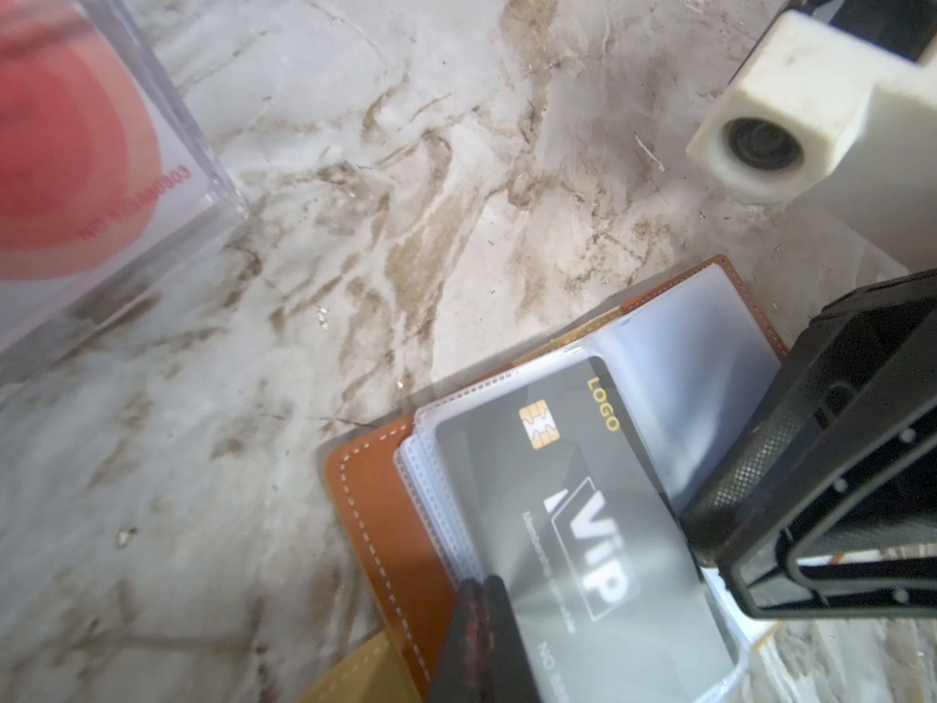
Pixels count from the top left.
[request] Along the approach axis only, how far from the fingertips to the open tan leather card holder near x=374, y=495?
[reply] 1.7 cm
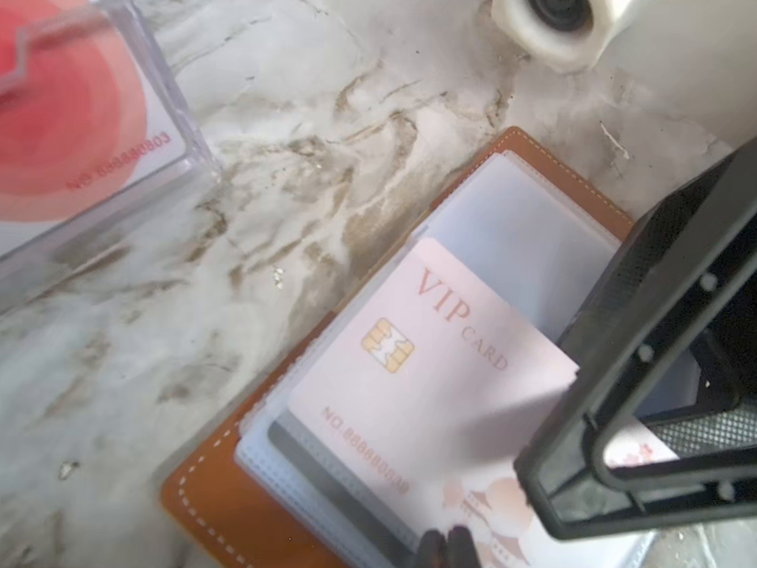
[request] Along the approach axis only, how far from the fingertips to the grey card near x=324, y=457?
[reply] 1.8 cm
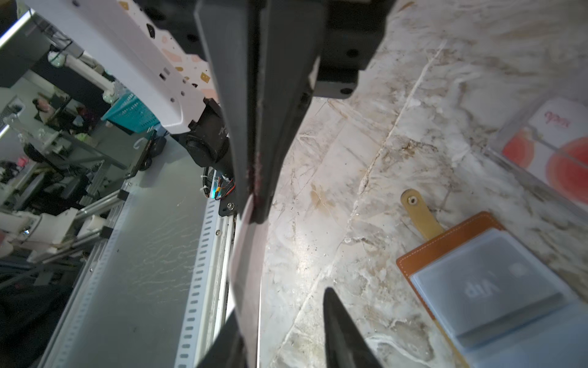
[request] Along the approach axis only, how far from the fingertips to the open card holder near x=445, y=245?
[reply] 10.1 cm
